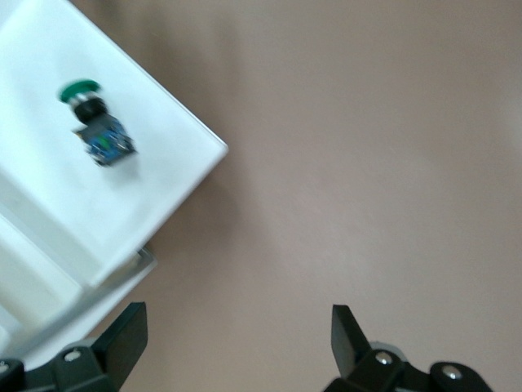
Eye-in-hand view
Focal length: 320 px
in-plane offset from the gripper axis to the button at 95,122 ... left 14.8 centimetres, up 11.4 centimetres
hand move to the drawer at 49,188 ... left 22.1 centimetres, up 4.9 centimetres, forward 18.7 centimetres
the button at 95,122 along-axis offset from the gripper tips ... 15.3 centimetres
